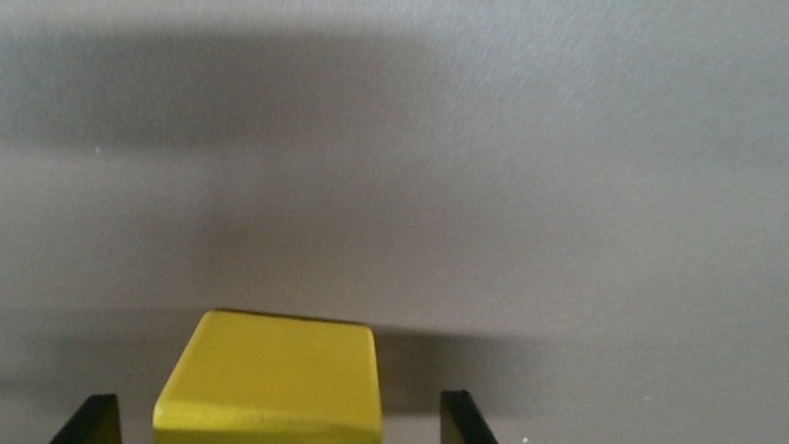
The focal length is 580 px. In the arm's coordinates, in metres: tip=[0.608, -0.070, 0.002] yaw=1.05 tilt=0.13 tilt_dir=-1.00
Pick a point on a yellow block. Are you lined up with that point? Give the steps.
Yellow block: pixel (267, 412)
Where the gripper would land: (281, 409)
Error right in the image ≈ 0.001 m
Error up in the image ≈ 0.019 m
Image right, in the arm's axes = (cos(yaw), sin(yaw)) = (cos(1.05), sin(1.05)) = (0.498, 0.867)
Image up, in the arm's axes = (-sin(yaw), cos(yaw)) = (-0.867, 0.498)
Move = error right * image right + error up * image up = 0.001 * (0.498, 0.867) + 0.019 * (-0.867, 0.498) = (-0.016, 0.010) m
New position = tip + move = (0.608, -0.070) + (-0.016, 0.010) = (0.592, -0.060) m
Distance to move = sqrt((-0.016)^2 + 0.010^2) = 0.019 m
Lined up (within 0.02 m)? 0.019 < 0.02, so yes
